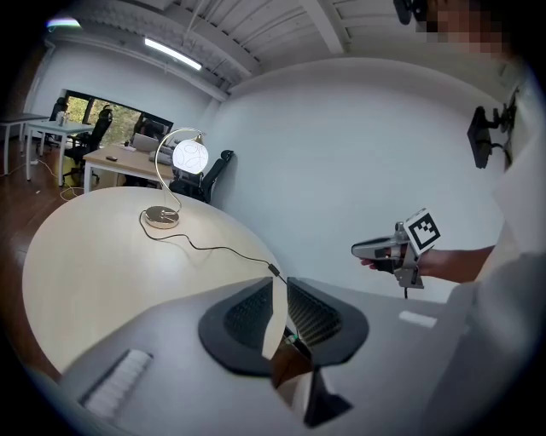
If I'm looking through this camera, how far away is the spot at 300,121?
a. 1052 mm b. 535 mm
a. 1052 mm
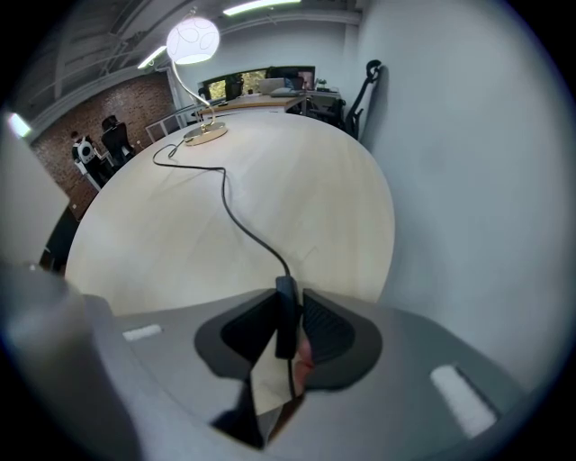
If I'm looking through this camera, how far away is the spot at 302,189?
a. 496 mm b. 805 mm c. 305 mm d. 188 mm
d. 188 mm
